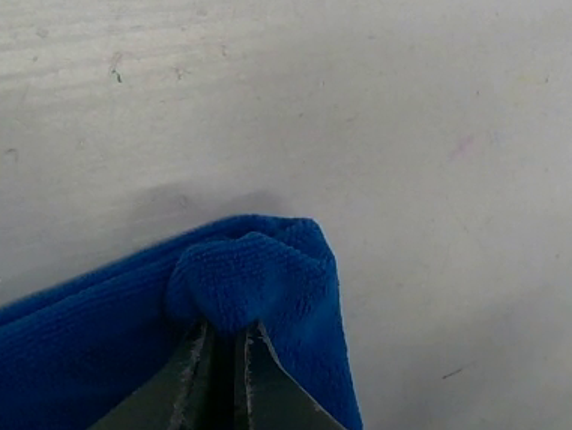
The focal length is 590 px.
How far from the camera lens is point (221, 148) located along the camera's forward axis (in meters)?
0.164

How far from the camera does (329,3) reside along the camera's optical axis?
6.87 inches

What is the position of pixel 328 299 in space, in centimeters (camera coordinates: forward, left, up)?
(16.4, -1.2, -2.4)

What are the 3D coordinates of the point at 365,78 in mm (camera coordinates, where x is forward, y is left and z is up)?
(184, -25, 42)

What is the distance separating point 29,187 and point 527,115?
0.572ft

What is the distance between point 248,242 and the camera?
150 mm

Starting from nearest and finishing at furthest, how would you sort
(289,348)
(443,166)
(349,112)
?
(289,348), (349,112), (443,166)

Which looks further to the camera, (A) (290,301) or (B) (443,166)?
(B) (443,166)

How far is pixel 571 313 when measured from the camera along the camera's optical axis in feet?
0.814

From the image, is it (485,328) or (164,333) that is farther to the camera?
(485,328)

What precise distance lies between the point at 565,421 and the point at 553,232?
3.44 inches

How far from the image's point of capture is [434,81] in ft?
0.645

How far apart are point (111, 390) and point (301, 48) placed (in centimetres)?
10.8

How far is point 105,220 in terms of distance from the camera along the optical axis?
0.150 metres

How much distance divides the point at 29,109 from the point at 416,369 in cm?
15.2

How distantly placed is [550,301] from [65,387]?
0.624ft

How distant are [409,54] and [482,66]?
0.033 meters

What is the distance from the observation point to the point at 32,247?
0.142 m

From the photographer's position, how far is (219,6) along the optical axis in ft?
0.520

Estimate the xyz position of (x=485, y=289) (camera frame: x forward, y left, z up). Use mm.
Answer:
(221, -74, -28)

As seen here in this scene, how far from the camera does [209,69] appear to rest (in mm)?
159

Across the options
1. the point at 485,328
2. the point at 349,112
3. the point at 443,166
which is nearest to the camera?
the point at 349,112

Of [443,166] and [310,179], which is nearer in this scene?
[310,179]
